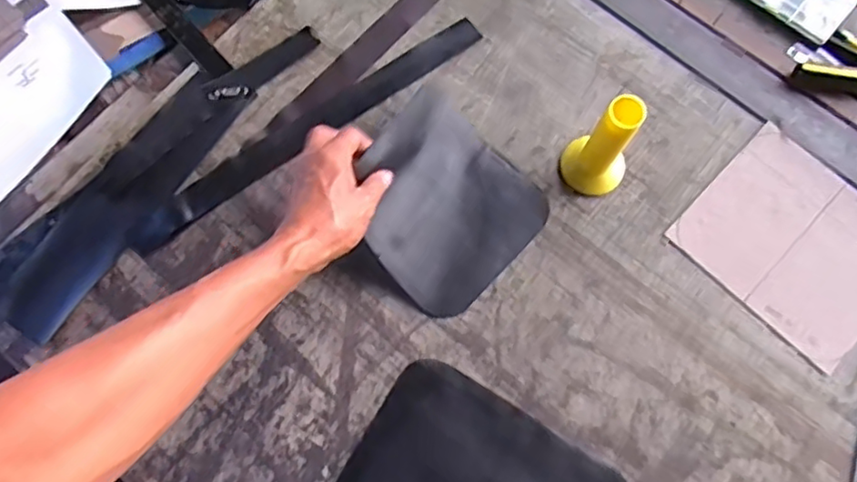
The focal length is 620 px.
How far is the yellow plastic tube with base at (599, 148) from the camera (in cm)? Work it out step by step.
Opposite edges: (647, 107), (568, 186)
True size ≈ 9.9 cm
Apparent size = √((647 - 568)² + (186 - 107)²) = 112 px
Distance = focal length · true size / apparent size = 620 · 9.9 / 112 = 54.8 cm
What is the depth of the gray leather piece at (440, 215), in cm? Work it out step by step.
Opposite edges: (373, 141), (503, 271)
True size ≈ 16.9 cm
Apparent size = √((503 - 373)² + (271 - 141)²) = 184 px
Distance = focal length · true size / apparent size = 620 · 16.9 / 184 = 56.9 cm
